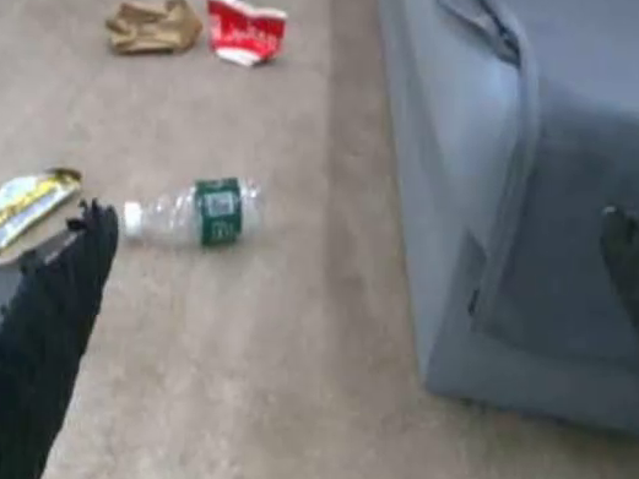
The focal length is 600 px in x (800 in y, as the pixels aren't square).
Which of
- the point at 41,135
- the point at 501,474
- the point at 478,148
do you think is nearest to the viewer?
the point at 478,148

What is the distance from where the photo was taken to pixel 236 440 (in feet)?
2.01

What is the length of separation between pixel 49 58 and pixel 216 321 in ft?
1.98

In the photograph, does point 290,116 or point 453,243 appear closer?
point 453,243

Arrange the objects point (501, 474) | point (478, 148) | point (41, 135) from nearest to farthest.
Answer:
point (478, 148) < point (501, 474) < point (41, 135)

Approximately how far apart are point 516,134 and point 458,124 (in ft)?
0.27

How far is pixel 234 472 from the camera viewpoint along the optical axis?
0.59 metres

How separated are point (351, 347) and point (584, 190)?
32.7 centimetres

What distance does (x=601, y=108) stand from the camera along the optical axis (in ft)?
1.59

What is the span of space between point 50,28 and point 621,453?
110.7 cm

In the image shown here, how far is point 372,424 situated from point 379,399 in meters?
0.03

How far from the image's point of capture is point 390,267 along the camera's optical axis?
848 millimetres

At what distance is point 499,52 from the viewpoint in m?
0.54

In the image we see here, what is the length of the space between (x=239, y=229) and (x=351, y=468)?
0.30 meters

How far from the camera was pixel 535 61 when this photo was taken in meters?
0.51

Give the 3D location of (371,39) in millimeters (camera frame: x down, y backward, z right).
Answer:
(-357, -1412, 123)

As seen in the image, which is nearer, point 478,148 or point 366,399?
point 478,148

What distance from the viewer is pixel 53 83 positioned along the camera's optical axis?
1015 millimetres

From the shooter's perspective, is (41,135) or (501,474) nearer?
(501,474)

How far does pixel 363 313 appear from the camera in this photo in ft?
2.55

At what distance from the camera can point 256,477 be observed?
0.59m

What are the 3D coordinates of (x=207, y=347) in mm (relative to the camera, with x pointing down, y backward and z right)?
(94, -691, -129)

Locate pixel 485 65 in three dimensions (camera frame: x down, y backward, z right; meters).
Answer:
(-0.120, -0.544, 0.152)
